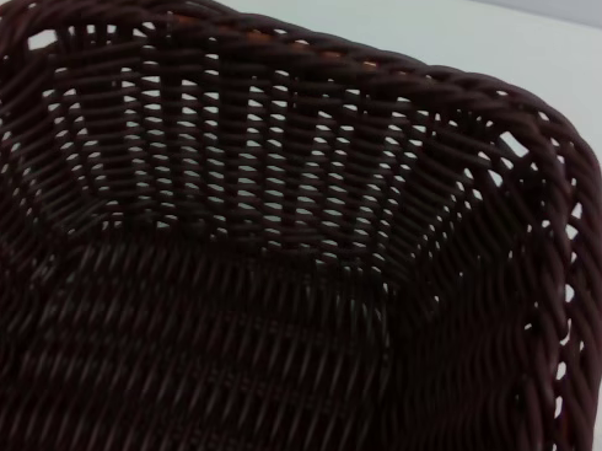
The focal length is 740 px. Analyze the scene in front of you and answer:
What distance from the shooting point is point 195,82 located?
258 mm

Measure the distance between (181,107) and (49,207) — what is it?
0.069m

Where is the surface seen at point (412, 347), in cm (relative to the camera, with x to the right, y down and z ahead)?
(4.2, 4.6, 28.6)

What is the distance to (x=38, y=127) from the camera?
0.261 meters

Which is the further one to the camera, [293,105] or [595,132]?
[595,132]

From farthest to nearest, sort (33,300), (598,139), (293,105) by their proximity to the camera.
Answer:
(598,139) > (33,300) > (293,105)

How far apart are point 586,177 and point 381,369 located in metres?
0.115

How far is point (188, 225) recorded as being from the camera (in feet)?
1.037

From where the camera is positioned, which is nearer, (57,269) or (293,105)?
(293,105)

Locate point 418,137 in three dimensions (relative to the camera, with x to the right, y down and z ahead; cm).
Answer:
(4.0, -3.0, 25.2)

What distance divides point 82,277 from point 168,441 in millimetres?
79

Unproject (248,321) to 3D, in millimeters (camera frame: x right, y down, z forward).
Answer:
(-21, 39, 300)

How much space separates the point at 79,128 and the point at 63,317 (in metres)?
0.077

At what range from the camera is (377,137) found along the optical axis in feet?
0.847

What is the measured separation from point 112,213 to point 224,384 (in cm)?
8.8

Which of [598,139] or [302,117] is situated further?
[598,139]

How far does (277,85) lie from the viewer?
25.0cm

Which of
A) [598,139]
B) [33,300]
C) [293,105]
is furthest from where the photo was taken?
[598,139]

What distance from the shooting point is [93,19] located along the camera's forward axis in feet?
0.789

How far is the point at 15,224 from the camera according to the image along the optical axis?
275mm

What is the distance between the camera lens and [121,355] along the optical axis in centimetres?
28.9

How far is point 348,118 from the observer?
0.254 metres

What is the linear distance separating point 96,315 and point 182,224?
0.170 ft
